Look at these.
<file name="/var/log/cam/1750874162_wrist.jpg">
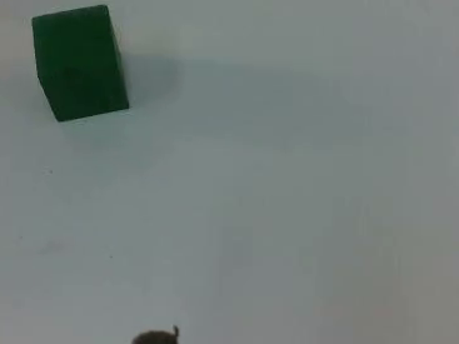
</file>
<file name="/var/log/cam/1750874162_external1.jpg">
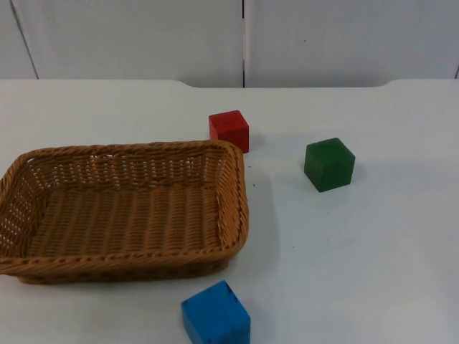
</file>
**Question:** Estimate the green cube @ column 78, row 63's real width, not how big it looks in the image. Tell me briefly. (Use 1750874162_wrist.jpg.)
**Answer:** Best guess: 50mm.

